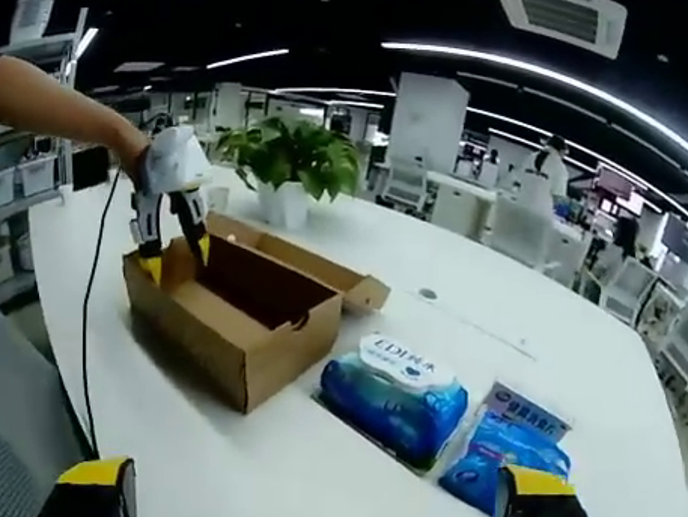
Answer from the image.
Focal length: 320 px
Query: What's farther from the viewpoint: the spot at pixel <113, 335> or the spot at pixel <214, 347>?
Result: spot at pixel <113, 335>
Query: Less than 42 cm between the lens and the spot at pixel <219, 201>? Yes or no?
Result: No.
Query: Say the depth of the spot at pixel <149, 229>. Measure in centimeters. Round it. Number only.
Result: 33
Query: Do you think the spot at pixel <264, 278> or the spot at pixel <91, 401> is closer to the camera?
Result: spot at pixel <91, 401>
